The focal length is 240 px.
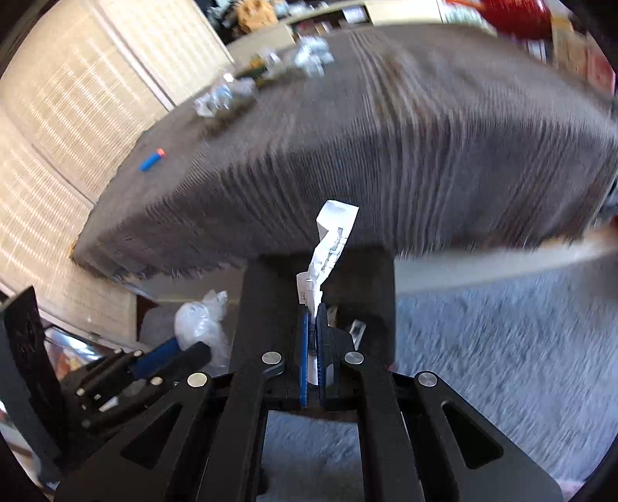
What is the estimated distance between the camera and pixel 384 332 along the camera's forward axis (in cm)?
21.8

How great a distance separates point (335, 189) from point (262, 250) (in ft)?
0.445

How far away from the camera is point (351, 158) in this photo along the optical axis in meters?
0.146

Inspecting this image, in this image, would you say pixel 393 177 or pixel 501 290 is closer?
pixel 393 177

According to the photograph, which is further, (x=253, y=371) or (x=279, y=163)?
(x=279, y=163)

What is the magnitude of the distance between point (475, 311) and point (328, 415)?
35.5 centimetres

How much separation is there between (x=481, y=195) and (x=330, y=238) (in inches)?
5.56

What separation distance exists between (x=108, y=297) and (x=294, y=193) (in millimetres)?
761

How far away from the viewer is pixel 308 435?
0.374m

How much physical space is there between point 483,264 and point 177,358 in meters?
0.441

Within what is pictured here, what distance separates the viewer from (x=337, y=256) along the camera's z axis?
13.3 cm

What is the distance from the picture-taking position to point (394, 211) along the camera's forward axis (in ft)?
0.625

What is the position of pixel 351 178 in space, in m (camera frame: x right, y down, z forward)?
(0.029, -0.053, 0.159)

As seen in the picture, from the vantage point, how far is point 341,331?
0.322 ft

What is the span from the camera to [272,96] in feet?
0.721

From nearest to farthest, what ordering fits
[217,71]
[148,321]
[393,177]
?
[393,177]
[148,321]
[217,71]

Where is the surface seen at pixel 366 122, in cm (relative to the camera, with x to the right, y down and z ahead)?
(3.7, -8.5, 13.4)

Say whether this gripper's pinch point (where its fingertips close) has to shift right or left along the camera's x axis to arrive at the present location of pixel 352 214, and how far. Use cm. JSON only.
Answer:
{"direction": "right", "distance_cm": 2.5}

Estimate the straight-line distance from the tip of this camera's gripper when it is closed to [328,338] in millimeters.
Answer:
37

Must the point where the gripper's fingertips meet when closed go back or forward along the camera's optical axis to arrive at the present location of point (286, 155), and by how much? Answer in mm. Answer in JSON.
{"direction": "forward", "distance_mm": 22}

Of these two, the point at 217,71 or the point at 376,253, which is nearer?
the point at 376,253

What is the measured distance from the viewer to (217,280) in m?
0.498

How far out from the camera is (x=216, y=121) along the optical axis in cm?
24.9

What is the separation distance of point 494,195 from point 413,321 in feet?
1.056

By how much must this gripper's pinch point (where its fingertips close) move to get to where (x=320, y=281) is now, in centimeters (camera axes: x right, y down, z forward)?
(0.5, -2.2, -0.5)

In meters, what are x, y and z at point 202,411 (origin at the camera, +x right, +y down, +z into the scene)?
(-0.032, 0.047, 0.055)

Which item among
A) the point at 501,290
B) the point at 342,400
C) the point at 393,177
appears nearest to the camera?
the point at 342,400
